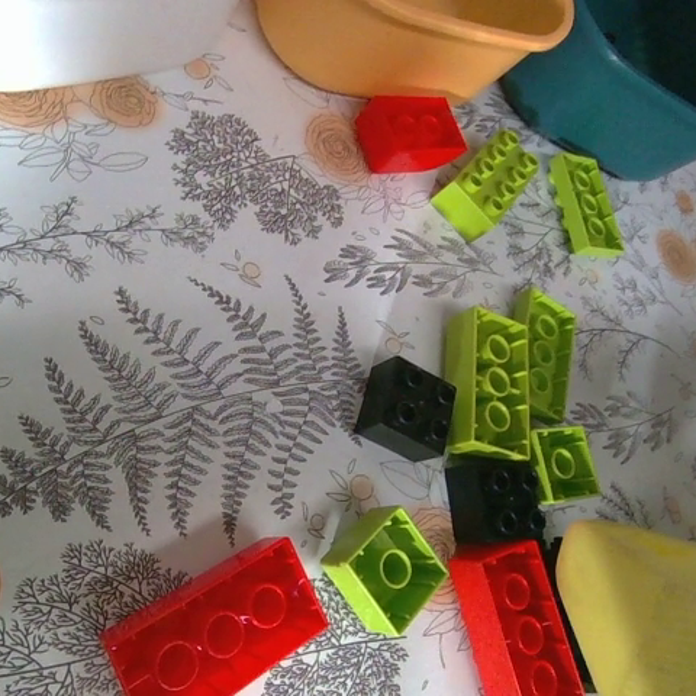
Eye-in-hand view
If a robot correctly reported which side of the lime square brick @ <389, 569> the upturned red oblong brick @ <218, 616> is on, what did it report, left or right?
left

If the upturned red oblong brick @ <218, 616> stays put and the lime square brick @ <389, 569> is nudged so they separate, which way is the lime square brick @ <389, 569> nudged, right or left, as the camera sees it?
right

